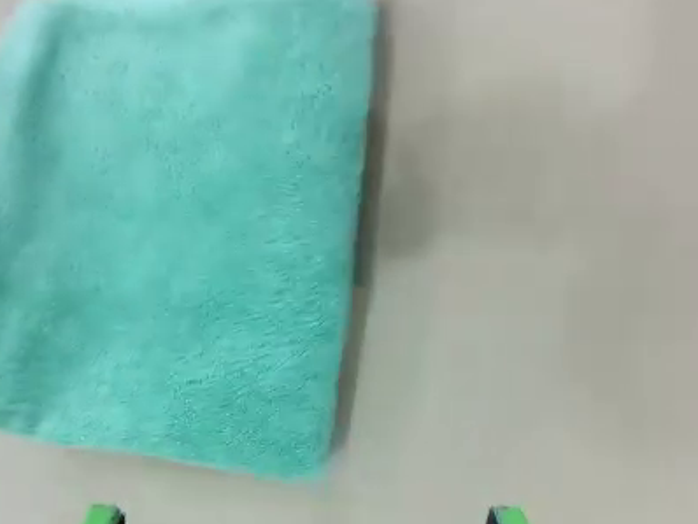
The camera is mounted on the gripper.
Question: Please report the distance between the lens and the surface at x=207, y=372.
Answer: 25.8 centimetres.

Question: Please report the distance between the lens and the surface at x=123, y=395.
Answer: 26.7 centimetres.

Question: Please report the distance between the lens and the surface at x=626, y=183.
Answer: 20.2 centimetres.

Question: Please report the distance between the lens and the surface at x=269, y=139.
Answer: 23.6 centimetres.

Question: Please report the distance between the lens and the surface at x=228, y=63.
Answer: 23.6 centimetres.

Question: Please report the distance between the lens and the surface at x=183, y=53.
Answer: 24.1 centimetres.

